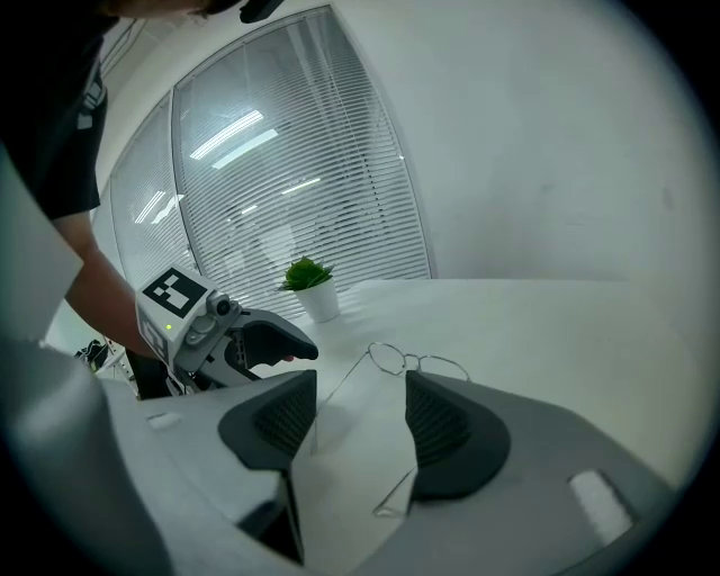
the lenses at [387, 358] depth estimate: 244mm
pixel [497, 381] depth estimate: 143mm
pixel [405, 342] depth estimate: 265mm
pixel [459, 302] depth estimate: 323mm
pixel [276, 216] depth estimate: 638mm
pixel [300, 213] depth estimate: 636mm
